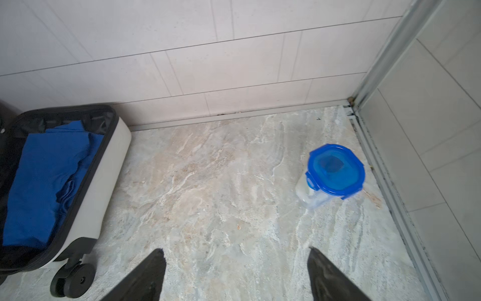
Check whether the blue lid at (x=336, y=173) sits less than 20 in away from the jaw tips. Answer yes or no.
yes
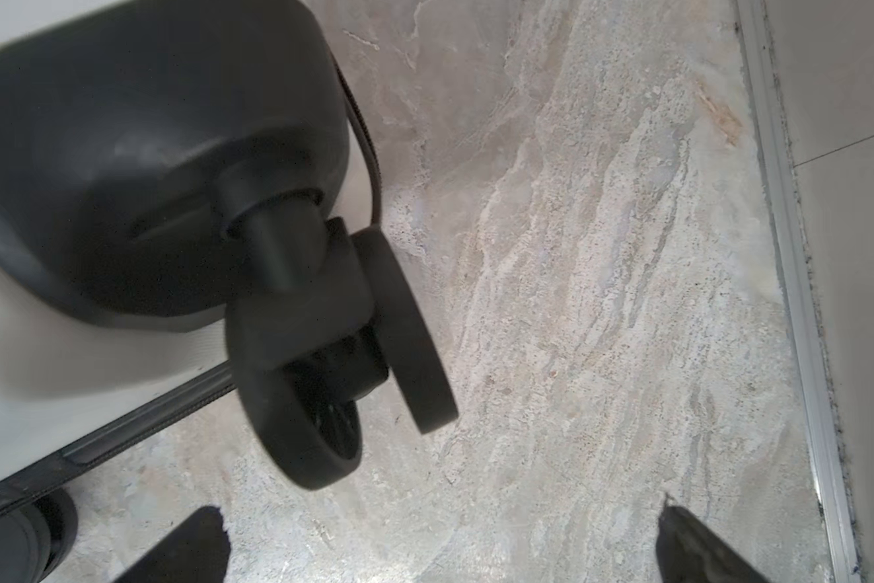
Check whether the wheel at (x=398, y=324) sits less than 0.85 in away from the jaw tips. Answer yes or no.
no
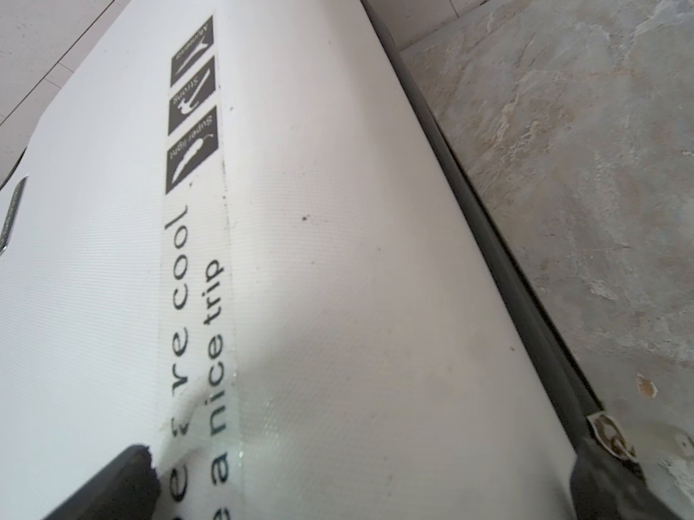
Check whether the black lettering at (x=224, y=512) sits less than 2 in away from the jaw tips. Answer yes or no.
yes
